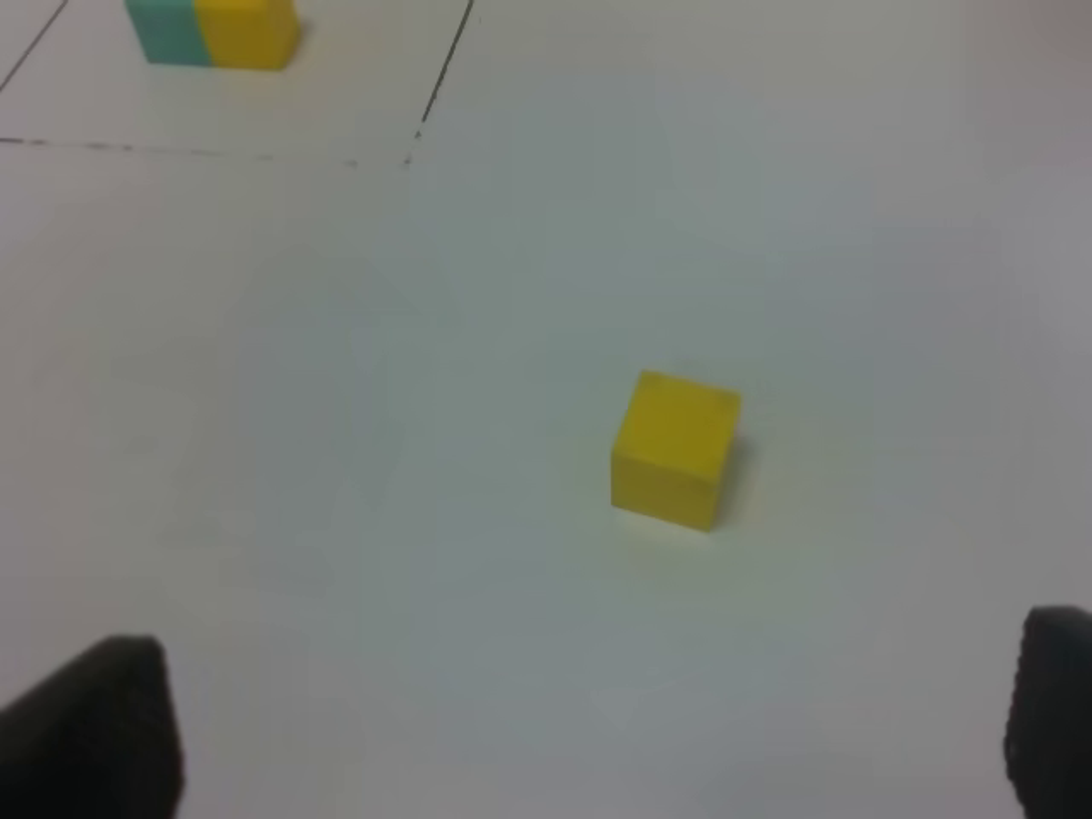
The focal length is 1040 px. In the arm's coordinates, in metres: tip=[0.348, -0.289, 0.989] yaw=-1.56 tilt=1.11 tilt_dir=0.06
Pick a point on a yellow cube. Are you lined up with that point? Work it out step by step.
Yellow cube: at (676, 449)
Where the gripper would land, going straight down: below the image
Offset right in the image ≈ 0.036 m
Offset up in the image ≈ 0.178 m
Image right, in the arm's axes = (cos(yaw), sin(yaw)) = (cos(-1.56), sin(-1.56)) = (0.011, -1.000)
Image up, in the arm's axes = (-sin(yaw), cos(yaw)) = (1.000, 0.011)
Move = offset right * image right + offset up * image up = 0.036 * (0.011, -1.000) + 0.178 * (1.000, 0.011) = (0.178, -0.034) m
Goal = tip + move = (0.348, -0.289) + (0.178, -0.034) = (0.526, -0.323) m
Length of the move = sqrt(0.178^2 + (-0.034)^2) = 0.181 m
Lined up (within 0.02 m)? 0.181 >= 0.02, so no
